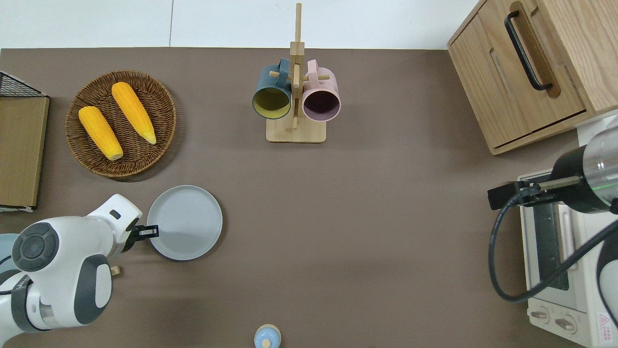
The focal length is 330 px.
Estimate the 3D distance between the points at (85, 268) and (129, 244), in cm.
16.5
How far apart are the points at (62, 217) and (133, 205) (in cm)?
12.7
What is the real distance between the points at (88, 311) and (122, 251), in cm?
17.2
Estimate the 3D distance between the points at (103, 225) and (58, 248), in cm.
11.7
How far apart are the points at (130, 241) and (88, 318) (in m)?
0.185
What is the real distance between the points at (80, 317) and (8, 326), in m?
0.103
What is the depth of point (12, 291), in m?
0.508
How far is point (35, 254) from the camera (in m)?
0.478
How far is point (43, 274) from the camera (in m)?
0.481
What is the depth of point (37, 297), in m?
0.504
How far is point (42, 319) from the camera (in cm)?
50.3
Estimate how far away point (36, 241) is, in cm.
48.4
